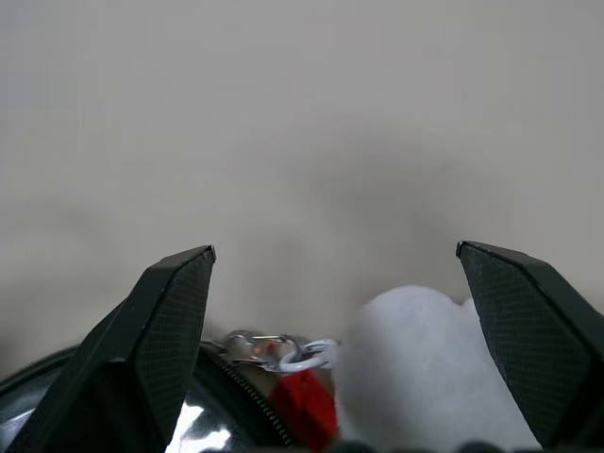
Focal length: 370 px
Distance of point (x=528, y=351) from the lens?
That's 7.3cm.
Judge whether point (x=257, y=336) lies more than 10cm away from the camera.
yes
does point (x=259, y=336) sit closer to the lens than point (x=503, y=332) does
no
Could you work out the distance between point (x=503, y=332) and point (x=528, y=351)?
About 0.9cm, straight-line.
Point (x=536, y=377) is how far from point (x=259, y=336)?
Best guess: 10.3cm.
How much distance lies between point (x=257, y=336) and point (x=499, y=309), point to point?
roughly 9.6cm
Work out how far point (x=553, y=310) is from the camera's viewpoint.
Around 6.6cm.
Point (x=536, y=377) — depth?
Maybe 7.1cm.
